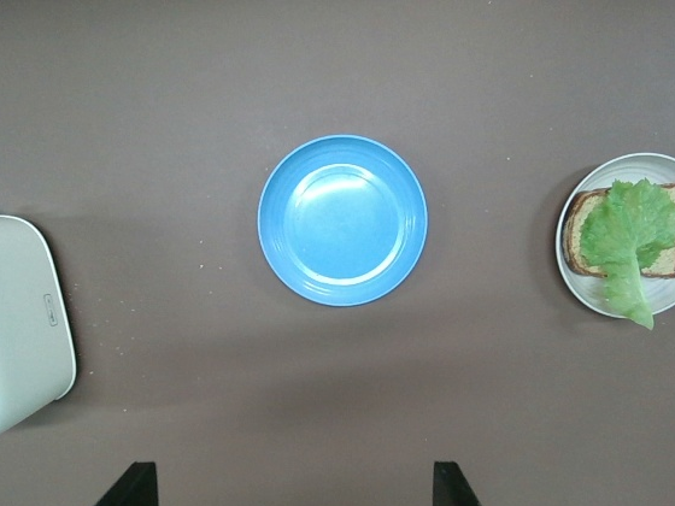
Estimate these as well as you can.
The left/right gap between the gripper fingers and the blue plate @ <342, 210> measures 2.9 cm right.
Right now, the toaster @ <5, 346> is 42.1 cm from the gripper tips.
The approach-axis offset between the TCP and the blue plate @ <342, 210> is 41.0 cm.
